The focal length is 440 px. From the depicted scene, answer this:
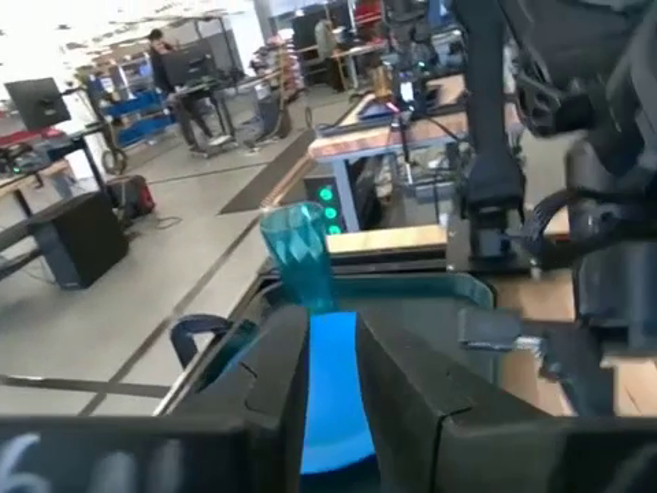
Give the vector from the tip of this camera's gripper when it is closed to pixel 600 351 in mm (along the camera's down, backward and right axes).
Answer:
(34, -129, 138)

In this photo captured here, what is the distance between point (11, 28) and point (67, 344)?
392.4 centimetres

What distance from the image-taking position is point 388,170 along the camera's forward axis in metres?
2.836

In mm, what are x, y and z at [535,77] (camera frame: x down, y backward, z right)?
(-112, -304, 137)

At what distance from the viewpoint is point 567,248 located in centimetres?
62.9

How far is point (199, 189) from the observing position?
477.8 centimetres

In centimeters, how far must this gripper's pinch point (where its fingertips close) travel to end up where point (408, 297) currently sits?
55.0

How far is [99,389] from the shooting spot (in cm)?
202.9

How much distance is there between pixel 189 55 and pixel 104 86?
42.95 inches

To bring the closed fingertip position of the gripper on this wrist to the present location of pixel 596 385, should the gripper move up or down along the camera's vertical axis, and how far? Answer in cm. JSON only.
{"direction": "down", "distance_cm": 5.3}

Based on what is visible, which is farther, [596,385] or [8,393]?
[8,393]

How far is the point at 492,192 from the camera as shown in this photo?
0.599 meters

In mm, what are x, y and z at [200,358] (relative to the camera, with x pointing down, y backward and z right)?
(152, -591, -175)

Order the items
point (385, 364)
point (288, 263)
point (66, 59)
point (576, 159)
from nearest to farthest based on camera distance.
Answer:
point (385, 364)
point (576, 159)
point (288, 263)
point (66, 59)

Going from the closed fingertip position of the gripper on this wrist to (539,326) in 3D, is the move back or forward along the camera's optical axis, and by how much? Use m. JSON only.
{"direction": "forward", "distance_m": 0.142}

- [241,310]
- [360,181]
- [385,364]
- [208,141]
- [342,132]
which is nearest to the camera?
[385,364]

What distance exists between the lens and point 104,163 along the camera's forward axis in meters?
4.615

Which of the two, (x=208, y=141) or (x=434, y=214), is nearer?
(x=434, y=214)

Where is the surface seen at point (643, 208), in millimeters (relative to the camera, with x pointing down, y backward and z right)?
(-20, -252, 171)

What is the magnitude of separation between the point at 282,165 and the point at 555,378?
15.733ft

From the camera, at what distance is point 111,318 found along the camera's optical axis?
8.659 ft

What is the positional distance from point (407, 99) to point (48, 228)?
264.5 cm

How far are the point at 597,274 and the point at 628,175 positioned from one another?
0.211ft

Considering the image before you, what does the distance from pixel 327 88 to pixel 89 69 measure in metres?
2.918

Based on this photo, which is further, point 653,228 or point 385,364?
point 653,228

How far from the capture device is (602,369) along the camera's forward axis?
0.241 m

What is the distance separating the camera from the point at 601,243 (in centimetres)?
25.5
